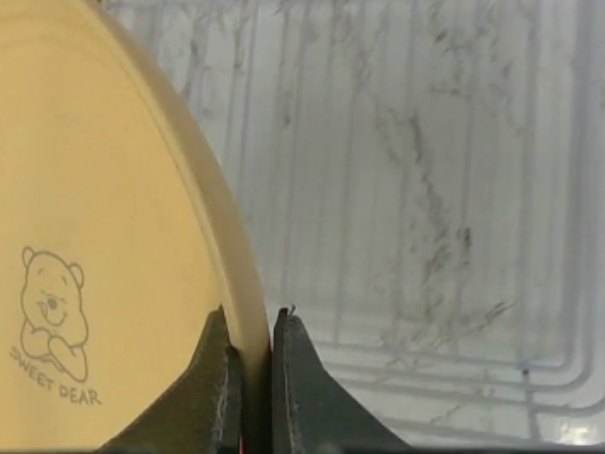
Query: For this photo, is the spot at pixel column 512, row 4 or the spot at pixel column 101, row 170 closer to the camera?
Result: The spot at pixel column 101, row 170
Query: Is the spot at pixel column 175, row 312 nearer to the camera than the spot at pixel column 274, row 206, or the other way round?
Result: The spot at pixel column 175, row 312
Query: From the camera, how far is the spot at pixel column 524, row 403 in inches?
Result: 13.2 inches
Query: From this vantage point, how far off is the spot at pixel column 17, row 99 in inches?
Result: 7.2 inches
